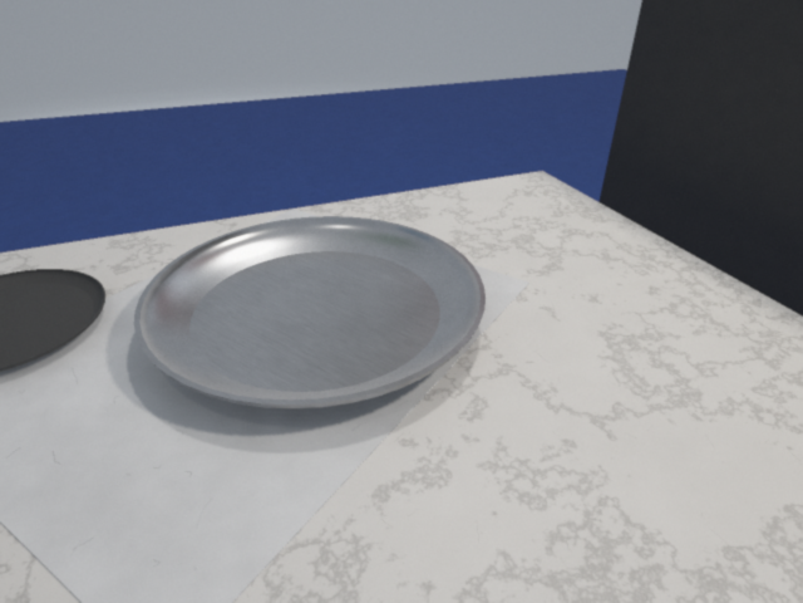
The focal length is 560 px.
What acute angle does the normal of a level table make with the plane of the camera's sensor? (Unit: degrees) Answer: About 33 deg
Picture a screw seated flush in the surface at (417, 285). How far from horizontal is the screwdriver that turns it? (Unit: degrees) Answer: About 90 deg
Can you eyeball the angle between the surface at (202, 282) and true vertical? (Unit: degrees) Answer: About 66 deg
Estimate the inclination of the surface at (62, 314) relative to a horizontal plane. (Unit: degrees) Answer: About 0 deg
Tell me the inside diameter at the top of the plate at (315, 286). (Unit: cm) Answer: About 27 centimeters
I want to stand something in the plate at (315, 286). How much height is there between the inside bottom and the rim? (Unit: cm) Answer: About 2 centimeters
